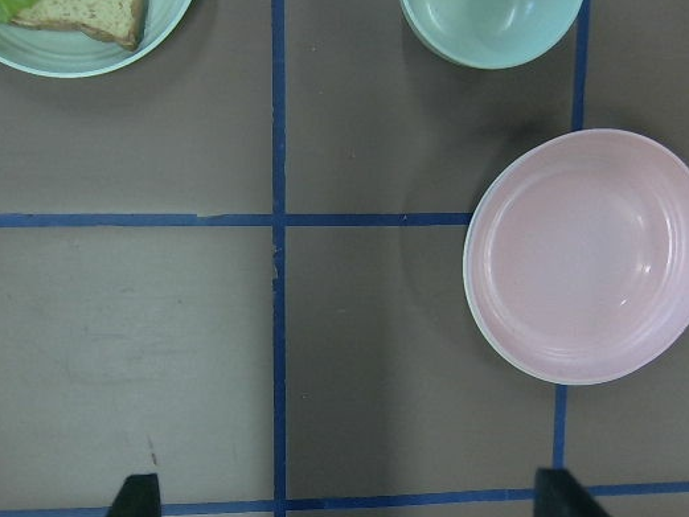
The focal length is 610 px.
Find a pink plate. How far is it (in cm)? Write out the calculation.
Location: (587, 257)
Opposite edges: (535, 148), (643, 364)
Apparent size = √((643 − 535)² + (364 − 148)²) = 241 px
Actual size ≈ 20.1 cm
Distance from the camera = focal length × actual size / apparent size = 610 × 20.1 / 241 = 50.9 cm
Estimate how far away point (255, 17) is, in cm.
46.7
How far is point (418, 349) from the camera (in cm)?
51.0
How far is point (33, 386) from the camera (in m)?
0.487
